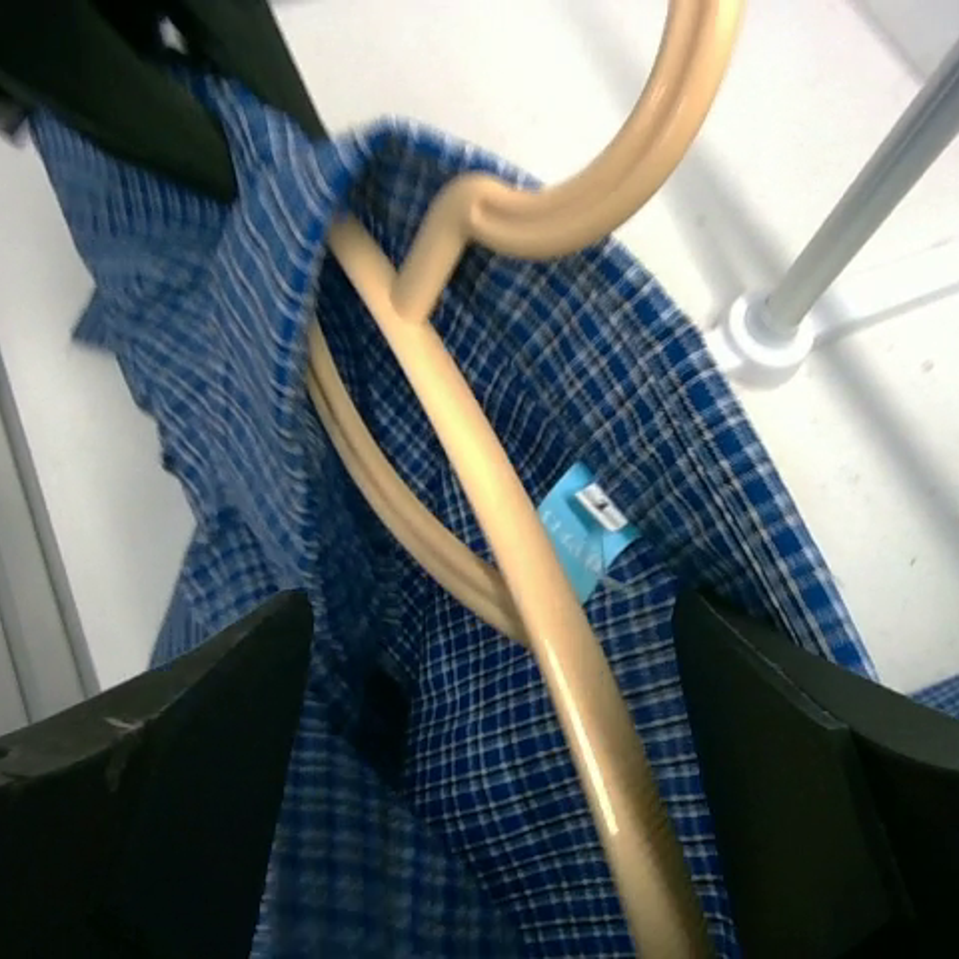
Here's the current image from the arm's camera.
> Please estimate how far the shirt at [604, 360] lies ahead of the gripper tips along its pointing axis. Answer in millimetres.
The shirt at [604, 360] is 26 mm ahead.
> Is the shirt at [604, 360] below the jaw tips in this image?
No.
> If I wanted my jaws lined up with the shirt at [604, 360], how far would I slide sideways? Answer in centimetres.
Close to 2.2 cm right.
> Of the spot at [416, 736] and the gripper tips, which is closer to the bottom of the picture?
The spot at [416, 736] is closer to the bottom edge than the gripper tips.
